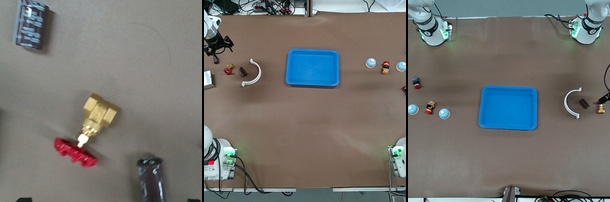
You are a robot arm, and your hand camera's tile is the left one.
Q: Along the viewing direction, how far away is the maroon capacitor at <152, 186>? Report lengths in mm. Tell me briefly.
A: Estimated at 280 millimeters.
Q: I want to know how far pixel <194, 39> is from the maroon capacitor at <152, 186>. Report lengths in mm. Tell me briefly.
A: Roughly 168 millimeters in a straight line.
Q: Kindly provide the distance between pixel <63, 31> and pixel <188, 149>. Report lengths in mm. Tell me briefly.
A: ~197 millimeters
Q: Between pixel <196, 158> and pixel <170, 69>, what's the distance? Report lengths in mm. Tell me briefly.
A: Just about 110 millimeters.
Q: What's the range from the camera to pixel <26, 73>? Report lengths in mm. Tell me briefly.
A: 309 millimeters, roughly.
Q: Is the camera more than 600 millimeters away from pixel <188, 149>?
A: no
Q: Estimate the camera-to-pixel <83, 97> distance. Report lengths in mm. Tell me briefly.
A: I'd say 305 millimeters.
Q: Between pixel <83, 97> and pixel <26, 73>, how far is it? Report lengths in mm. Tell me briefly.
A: approx 70 millimeters
